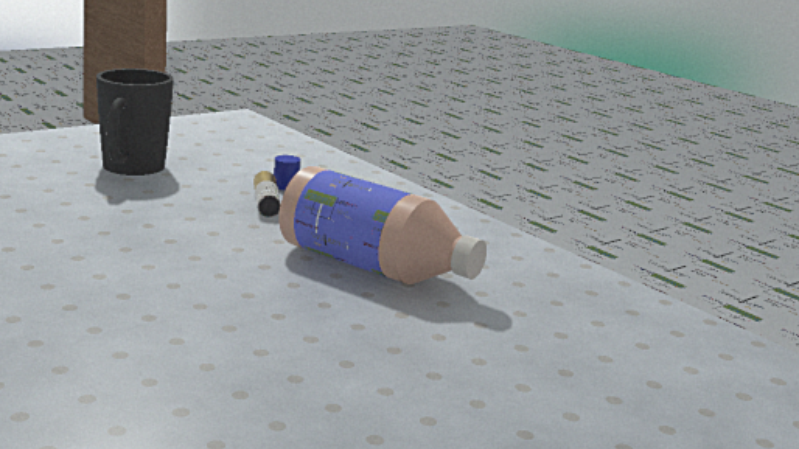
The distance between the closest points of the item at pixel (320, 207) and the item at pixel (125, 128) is 20.6 centimetres.
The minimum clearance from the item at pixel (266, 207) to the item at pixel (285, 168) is 0.8 centimetres.
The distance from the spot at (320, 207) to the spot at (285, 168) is 18.5 centimetres.
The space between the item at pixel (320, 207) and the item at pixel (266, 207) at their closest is 5.2 centimetres.
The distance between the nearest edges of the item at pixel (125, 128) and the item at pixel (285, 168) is 10.9 centimetres.
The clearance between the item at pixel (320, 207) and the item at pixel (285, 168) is 11.4 centimetres.
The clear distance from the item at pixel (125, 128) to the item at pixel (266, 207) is 10.1 centimetres.
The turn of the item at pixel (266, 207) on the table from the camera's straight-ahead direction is 12°.
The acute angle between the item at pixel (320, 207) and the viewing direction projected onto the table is 59°.
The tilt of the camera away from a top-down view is 70°.
